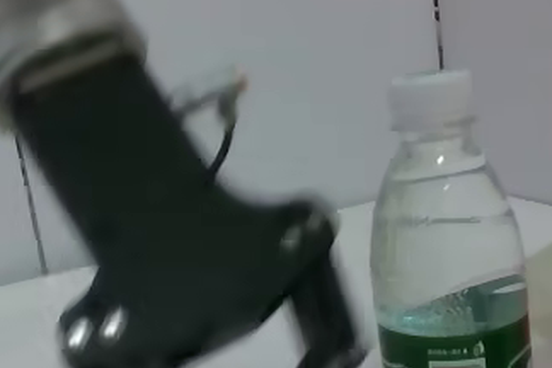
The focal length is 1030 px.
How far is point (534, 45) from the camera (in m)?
0.841
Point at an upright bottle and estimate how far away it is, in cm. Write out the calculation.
Position in the image: (455, 309)
Edge pixels: (376, 306), (526, 291)
Apparent span = sqrt((526 - 376)^2 + (306 - 291)^2) = 151 px
Real span ≈ 5.8 cm
Distance from the camera = focal length * real span / apparent span = 1030 * 5.8 / 151 = 39.6 cm
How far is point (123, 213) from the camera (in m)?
0.312
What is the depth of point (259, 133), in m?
0.937
